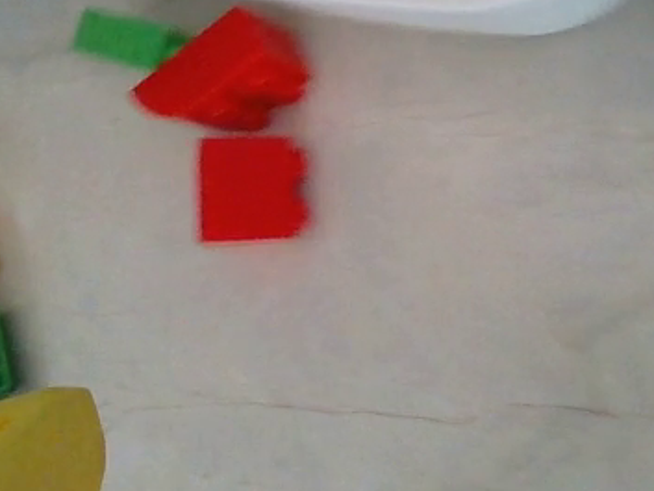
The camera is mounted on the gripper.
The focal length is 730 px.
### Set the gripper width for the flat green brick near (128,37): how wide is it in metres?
0.016 m

